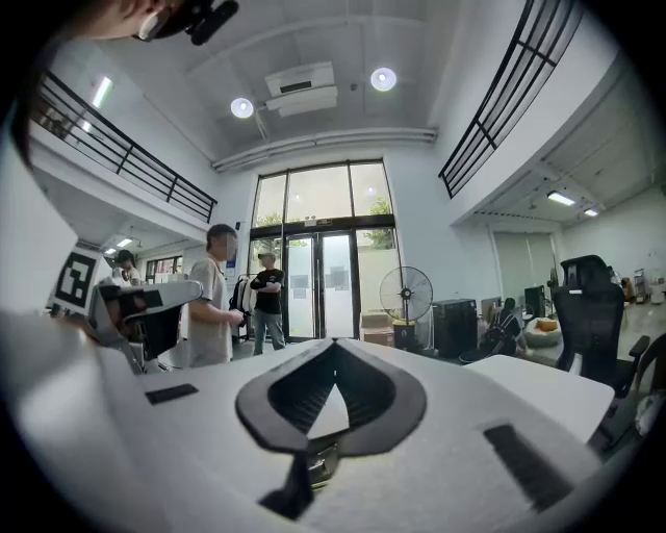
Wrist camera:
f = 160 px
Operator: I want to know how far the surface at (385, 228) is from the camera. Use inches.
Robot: 138.3in
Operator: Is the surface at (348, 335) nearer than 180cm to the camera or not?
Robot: no
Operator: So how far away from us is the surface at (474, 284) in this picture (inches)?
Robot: 106.2in
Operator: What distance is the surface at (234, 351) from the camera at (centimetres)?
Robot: 251.5cm
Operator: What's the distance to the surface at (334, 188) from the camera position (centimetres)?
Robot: 386.3cm
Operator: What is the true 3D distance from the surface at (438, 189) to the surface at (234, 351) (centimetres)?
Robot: 567.6cm
